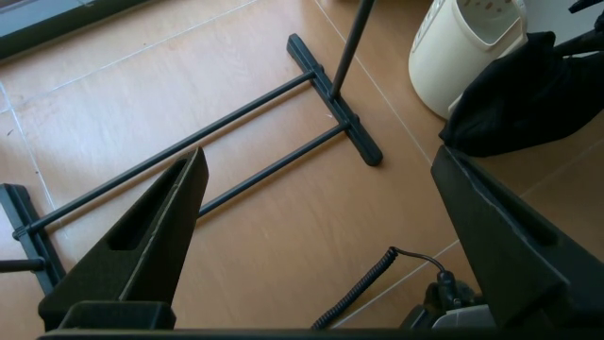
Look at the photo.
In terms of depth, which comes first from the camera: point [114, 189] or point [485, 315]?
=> point [485, 315]
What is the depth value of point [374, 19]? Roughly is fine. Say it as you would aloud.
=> eight hundred ninety-three millimetres
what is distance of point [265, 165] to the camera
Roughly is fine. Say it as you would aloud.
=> seven hundred sixty-five millimetres
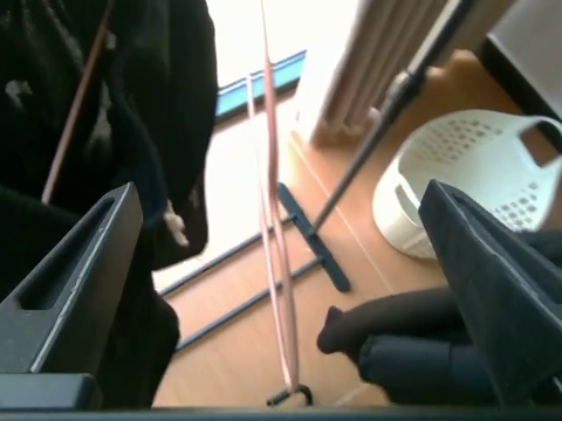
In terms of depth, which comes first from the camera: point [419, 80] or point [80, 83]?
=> point [80, 83]
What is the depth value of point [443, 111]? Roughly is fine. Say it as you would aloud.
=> one thousand four hundred ninety-four millimetres
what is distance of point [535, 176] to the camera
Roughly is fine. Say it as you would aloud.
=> one thousand eighty-three millimetres
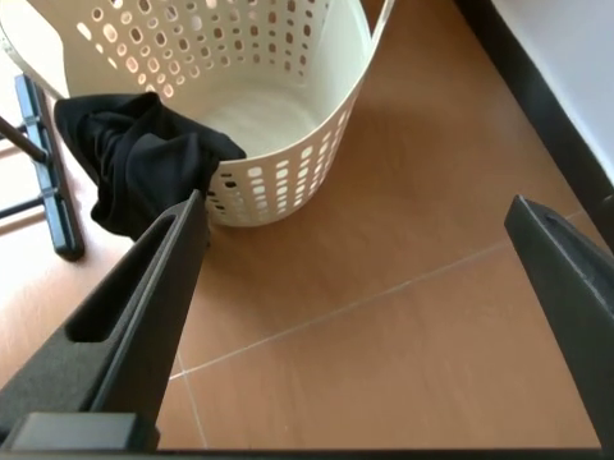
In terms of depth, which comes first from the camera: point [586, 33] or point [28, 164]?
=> point [586, 33]
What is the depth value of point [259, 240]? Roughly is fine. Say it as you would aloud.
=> seven hundred eighty-five millimetres
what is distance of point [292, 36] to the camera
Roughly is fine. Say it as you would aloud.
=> seven hundred fifty-three millimetres
